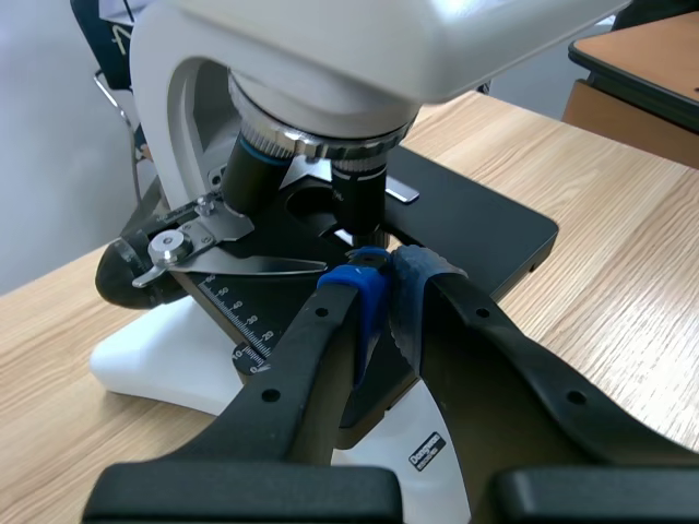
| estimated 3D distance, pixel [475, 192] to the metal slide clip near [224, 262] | 12 cm. |
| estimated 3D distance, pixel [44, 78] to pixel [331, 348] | 131 cm. |
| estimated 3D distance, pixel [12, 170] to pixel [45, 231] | 18 cm. |
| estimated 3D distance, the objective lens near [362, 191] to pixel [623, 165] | 53 cm. |
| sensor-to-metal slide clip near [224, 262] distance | 18 cm. |
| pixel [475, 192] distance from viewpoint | 21 cm. |
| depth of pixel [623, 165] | 55 cm. |
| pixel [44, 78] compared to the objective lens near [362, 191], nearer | The objective lens near [362, 191]. |
